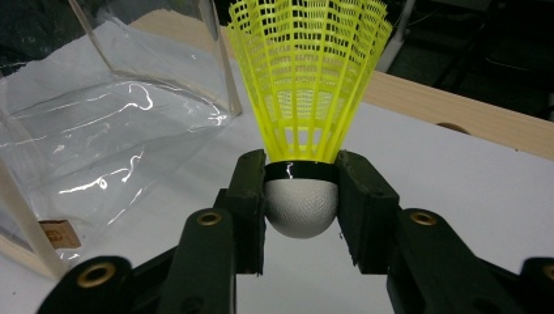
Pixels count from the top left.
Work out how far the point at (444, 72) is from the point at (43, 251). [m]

~1.373 meters.

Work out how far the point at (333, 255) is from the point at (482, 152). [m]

~0.194 meters.

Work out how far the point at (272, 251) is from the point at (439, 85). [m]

~1.344 meters.

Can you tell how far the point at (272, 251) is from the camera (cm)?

~23.4 centimeters.

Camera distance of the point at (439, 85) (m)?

~1.280 meters.

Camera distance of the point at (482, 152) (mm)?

~288 millimeters.

